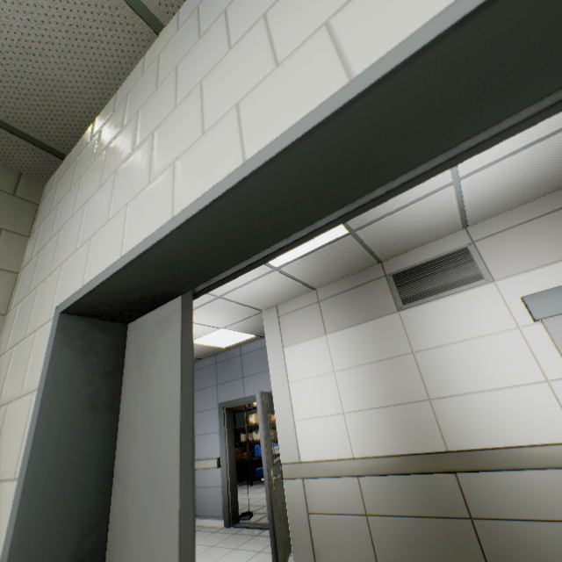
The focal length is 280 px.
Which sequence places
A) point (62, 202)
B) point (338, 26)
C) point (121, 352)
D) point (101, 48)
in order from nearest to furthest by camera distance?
1. point (338, 26)
2. point (121, 352)
3. point (101, 48)
4. point (62, 202)

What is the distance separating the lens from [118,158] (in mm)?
1132

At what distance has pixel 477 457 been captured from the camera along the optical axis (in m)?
2.59

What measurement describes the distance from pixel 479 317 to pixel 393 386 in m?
1.17

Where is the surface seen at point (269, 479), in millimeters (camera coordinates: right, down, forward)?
(-153, 2552, 3621)

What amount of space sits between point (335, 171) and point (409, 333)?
3138 mm

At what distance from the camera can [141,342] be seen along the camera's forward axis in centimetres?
106

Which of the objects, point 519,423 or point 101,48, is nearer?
point 101,48

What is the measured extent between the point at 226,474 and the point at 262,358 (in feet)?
7.75

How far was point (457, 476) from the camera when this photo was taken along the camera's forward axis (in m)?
2.68

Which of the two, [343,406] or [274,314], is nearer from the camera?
[343,406]

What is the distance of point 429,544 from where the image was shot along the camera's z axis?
265cm

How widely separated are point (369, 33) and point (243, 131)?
30cm

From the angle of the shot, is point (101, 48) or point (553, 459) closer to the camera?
point (101, 48)

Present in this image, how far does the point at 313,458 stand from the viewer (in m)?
3.52

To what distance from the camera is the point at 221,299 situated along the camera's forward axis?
13.1ft

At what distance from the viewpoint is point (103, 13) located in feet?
3.92

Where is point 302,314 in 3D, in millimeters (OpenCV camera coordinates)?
(322, 507, 4211)

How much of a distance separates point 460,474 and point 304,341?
2.18m

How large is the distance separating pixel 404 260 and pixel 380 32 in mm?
3378

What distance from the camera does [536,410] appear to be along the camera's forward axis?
2492mm

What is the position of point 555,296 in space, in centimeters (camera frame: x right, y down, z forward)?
(248, 14, 254)

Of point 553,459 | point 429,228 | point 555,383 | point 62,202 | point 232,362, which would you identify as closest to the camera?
point 62,202
